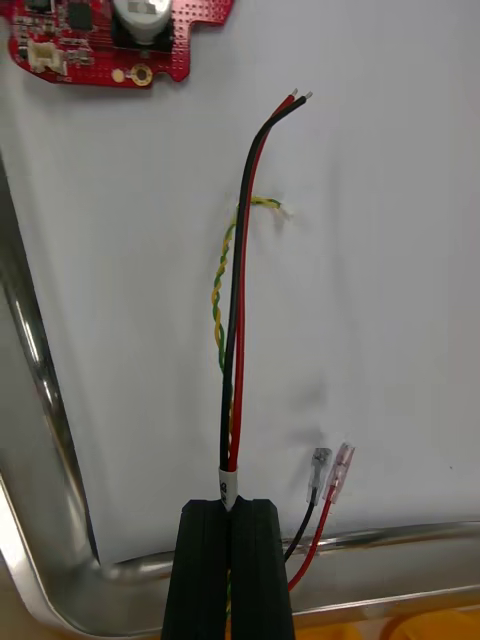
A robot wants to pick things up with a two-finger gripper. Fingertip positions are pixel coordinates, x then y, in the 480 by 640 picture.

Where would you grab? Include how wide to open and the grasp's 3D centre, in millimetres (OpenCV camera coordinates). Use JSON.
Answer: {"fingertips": [[179, 190], [305, 222]], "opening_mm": 44, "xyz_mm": [4, -38, 134]}

